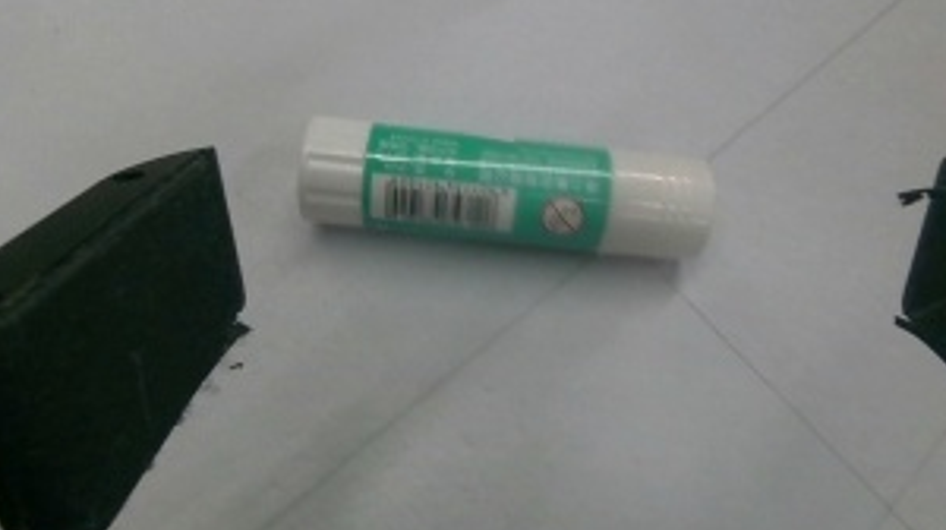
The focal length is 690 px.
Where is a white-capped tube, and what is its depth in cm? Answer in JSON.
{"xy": [395, 178], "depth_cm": 15.4}
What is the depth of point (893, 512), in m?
0.161
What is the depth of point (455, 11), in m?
0.203
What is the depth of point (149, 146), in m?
0.172
